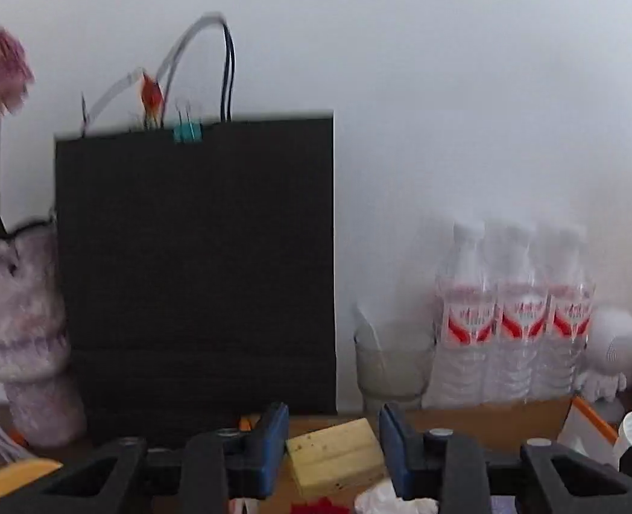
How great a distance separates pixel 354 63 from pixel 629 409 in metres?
0.531

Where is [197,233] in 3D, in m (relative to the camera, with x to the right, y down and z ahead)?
(-0.096, -0.020, 0.358)

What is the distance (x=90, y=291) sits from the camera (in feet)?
1.205

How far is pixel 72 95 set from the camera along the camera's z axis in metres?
0.429

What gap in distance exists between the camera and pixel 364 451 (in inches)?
5.15

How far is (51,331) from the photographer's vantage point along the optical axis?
0.396 m

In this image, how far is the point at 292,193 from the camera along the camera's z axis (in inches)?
13.58

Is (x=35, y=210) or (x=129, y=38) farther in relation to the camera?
(x=35, y=210)

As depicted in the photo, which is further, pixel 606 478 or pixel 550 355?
pixel 550 355

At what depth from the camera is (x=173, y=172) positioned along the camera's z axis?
1.151 feet

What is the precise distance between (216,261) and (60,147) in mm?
179

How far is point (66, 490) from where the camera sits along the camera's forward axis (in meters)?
0.072

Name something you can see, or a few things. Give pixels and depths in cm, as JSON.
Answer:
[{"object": "white wall", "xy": [458, 79], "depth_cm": 43.0}]

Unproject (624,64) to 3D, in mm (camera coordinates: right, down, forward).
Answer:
(367, -246, 416)

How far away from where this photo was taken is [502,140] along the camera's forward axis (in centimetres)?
44.4

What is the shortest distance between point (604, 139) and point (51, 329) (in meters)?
0.642

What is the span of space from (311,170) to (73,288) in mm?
235

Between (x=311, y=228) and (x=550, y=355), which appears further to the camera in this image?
(x=550, y=355)
